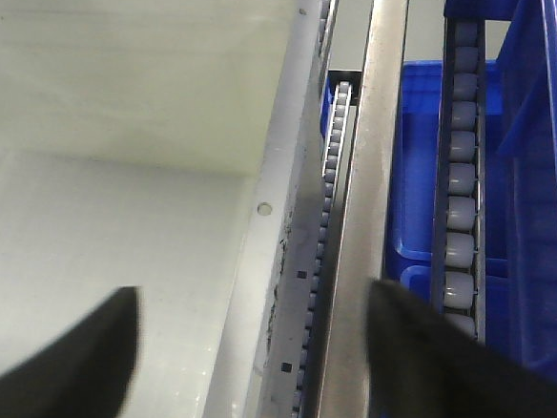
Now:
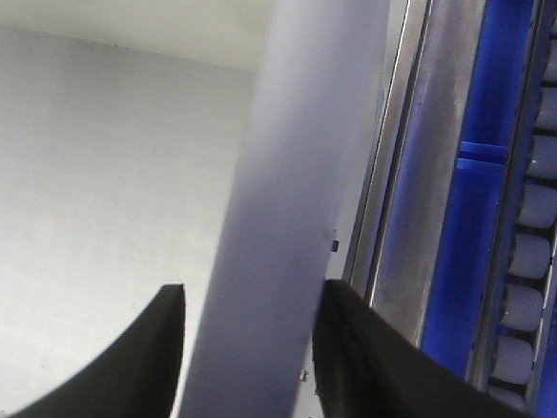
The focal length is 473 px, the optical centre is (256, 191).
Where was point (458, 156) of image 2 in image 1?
[391, 202]
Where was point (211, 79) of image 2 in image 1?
[200, 140]
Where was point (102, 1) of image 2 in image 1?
[129, 73]
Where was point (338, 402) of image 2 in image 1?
on the gripper
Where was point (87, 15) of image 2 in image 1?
[113, 90]
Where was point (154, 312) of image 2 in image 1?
on the gripper
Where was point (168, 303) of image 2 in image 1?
on the gripper
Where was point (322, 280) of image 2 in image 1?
on the gripper
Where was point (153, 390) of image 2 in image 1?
on the gripper
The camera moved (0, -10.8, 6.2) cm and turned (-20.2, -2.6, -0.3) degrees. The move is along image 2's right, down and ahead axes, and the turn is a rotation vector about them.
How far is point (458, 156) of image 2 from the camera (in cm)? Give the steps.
Same point in image 1: (391, 202)
Lens distortion: small
Without the rotation = (391, 202) rotated by (20.2, 2.6, 0.3) degrees = (424, 29)
Disparity in y = 29 - 156 = -127 px
Pixels from centre = 29 - 191 = -162 px
Depth = (focal length * move down - pixels from centre * move ahead) / disparity = (473 * (-10.8) - (-162) * 6.2) / (-127) = (-5108.4 - (-1004.4)) / (-127) = -4104 / (-127) = 32.3 cm
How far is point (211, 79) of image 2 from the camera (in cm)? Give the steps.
Same point in image 1: (200, 140)
Lens distortion: small
Without the rotation = (200, 140) rotated by (20.2, 2.6, 0.3) degrees = (218, -43)
Disparity in y = -43 - 79 = -122 px
Pixels from centre = -43 - 191 = -234 px
Depth = (focal length * move down - pixels from centre * move ahead) / disparity = (473 * (-10.8) - (-234) * 6.2) / (-122) = (-5108.4 - (-1450.8)) / (-122) = -3657.6 / (-122) = 30.0 cm
